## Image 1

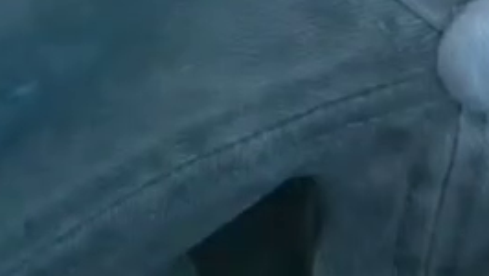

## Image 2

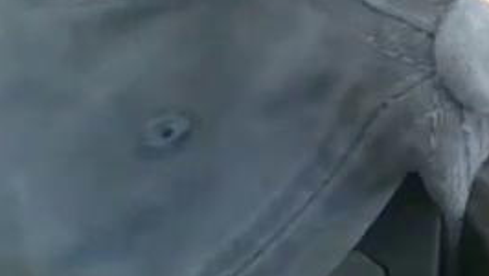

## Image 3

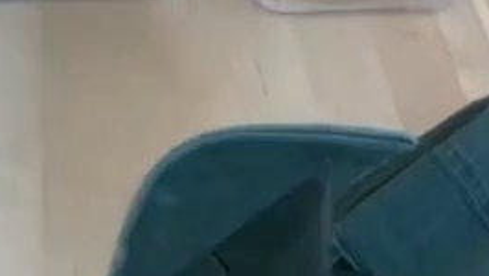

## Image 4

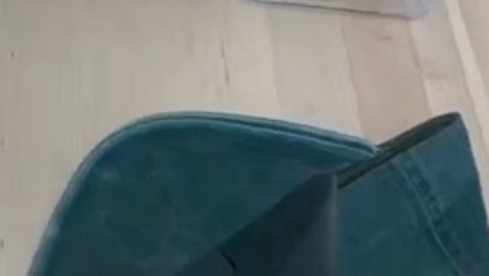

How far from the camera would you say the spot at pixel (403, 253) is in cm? 27.4
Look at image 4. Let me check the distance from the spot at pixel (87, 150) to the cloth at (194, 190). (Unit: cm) 6.2
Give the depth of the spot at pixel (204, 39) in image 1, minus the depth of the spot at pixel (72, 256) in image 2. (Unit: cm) -2.9
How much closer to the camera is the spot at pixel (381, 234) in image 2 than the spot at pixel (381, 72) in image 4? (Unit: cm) 27.5
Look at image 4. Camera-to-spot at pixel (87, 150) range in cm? 29.5
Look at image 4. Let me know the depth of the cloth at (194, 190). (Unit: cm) 26.3
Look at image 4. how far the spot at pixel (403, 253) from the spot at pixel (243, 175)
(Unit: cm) 8.4
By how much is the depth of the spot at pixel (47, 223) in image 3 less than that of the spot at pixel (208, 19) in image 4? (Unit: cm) 5.4
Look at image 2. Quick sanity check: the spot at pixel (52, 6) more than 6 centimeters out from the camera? Yes
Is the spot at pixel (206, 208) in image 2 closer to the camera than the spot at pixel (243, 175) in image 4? Yes
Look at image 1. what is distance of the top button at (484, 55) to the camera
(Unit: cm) 9.2
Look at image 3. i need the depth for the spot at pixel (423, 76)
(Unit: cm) 35.1
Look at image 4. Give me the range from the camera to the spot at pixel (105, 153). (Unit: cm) 26.1
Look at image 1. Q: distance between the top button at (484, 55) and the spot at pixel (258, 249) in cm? 4.8
